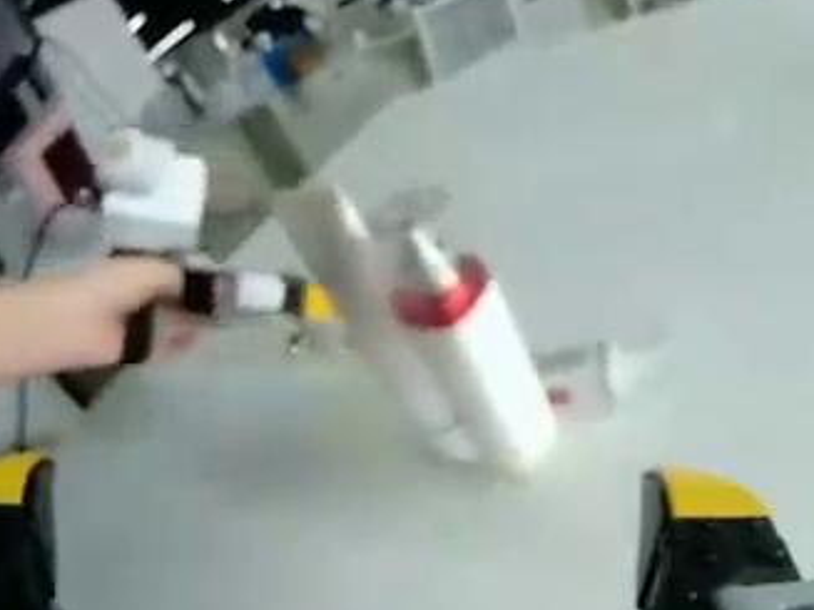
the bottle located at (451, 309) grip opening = 4 cm
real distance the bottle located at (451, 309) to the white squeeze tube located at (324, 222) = 7 cm
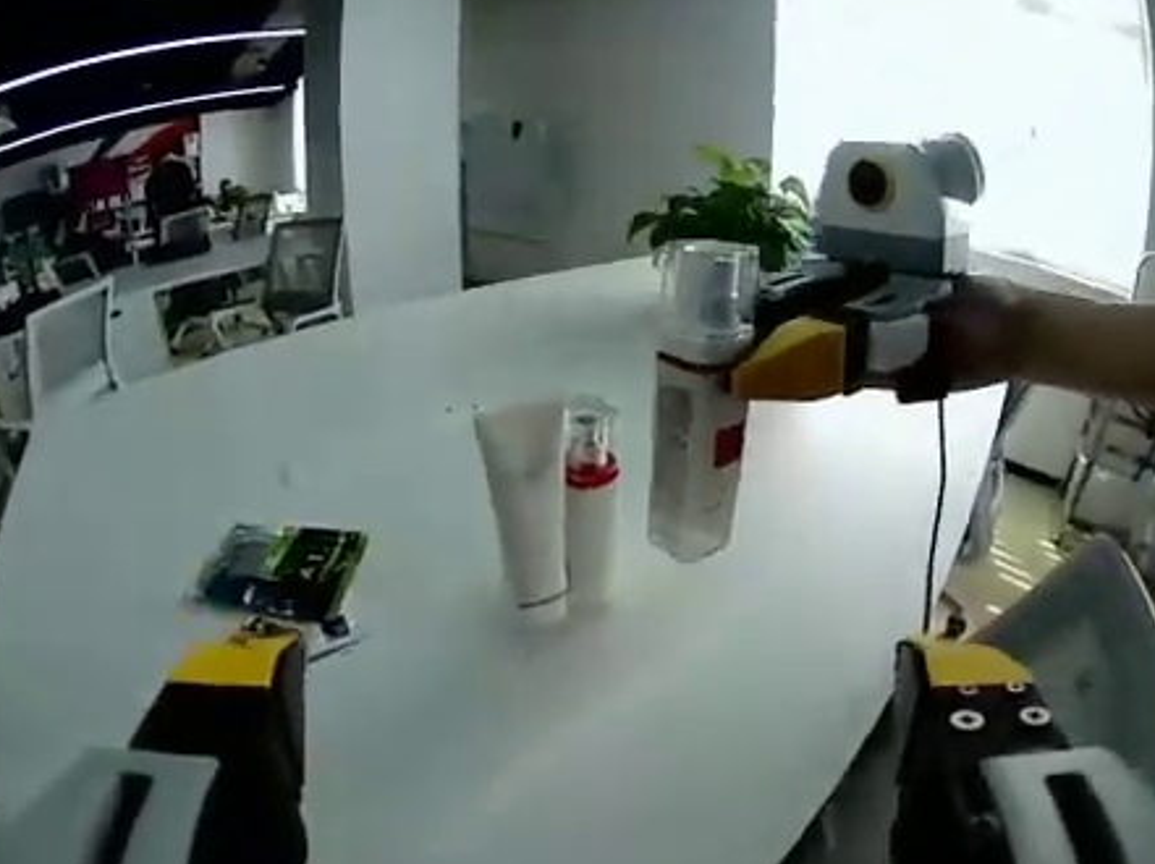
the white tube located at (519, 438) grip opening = 5 cm
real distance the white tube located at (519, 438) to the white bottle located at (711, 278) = 18 cm
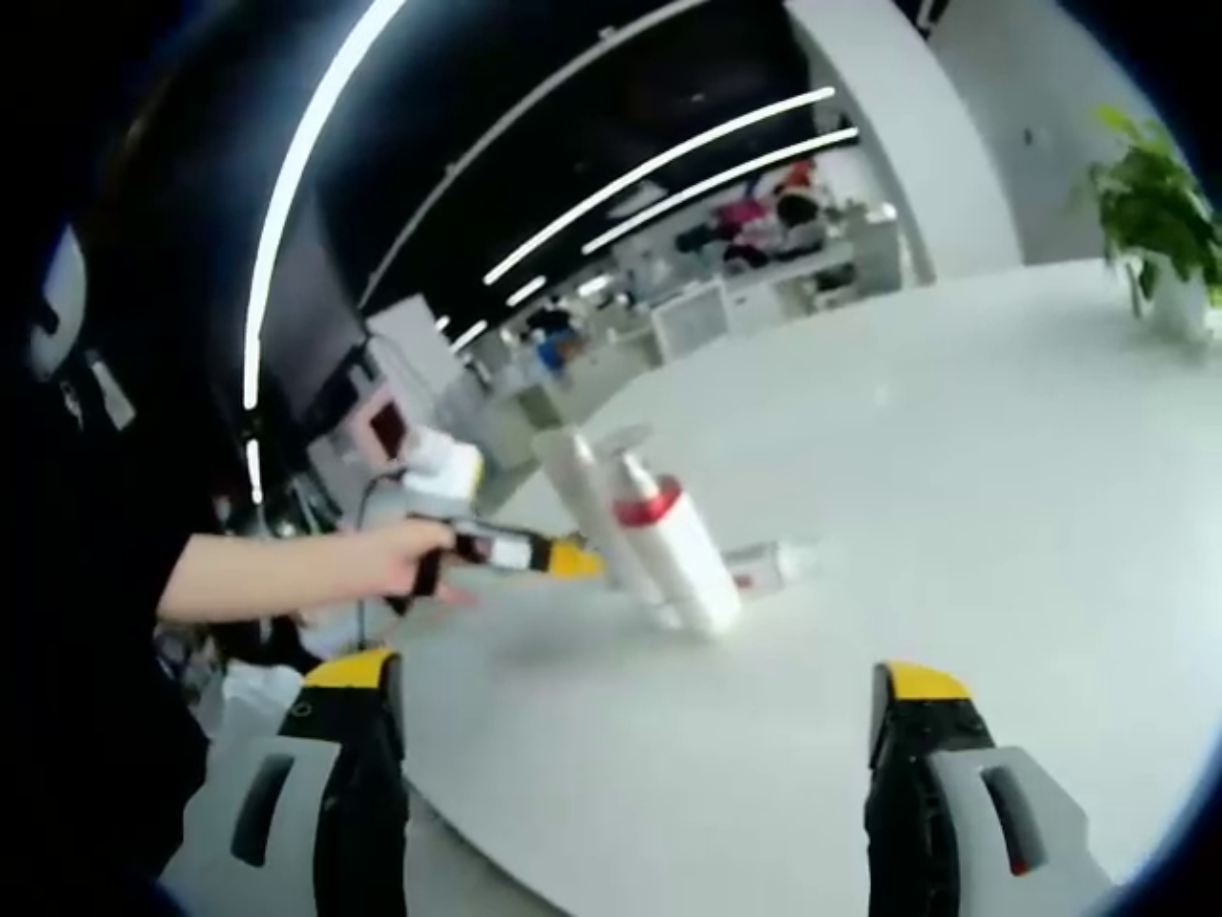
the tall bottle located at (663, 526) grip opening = 5 cm
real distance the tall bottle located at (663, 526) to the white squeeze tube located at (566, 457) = 8 cm
